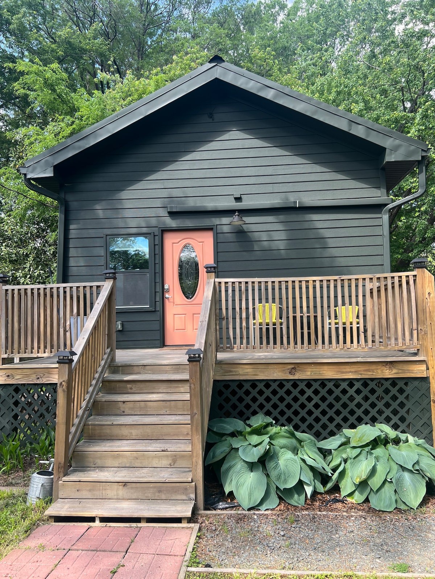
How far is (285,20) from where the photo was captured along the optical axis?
26.3 metres

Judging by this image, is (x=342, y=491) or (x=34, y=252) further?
(x=34, y=252)

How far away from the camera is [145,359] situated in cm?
518

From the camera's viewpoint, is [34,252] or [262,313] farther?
[34,252]

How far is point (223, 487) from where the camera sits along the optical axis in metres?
4.06

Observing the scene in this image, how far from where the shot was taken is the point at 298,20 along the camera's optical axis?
25.9m

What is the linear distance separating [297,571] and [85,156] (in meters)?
6.41

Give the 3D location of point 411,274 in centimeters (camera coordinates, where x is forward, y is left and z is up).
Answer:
(456, -211, 16)

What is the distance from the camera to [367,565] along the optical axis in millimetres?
2740

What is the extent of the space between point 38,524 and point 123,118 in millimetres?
5527

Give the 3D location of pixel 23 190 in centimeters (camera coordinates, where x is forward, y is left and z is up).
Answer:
(1162, 538, 276)

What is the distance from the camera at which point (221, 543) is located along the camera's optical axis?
3.01 meters

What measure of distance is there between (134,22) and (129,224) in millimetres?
19883

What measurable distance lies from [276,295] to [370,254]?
2.37 m

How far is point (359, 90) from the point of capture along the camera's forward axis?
15.9 m

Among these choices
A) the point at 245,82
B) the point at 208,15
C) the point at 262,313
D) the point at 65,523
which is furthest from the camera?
the point at 208,15

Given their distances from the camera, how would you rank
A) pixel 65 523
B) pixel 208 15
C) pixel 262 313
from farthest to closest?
pixel 208 15, pixel 262 313, pixel 65 523

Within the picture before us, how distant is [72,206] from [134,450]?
4.63 m

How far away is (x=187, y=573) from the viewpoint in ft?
8.59

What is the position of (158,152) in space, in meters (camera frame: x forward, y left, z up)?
(7.03, 0.99, 2.30)

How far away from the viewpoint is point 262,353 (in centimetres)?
529

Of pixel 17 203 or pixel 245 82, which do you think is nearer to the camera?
pixel 245 82

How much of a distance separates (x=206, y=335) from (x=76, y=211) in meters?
4.11
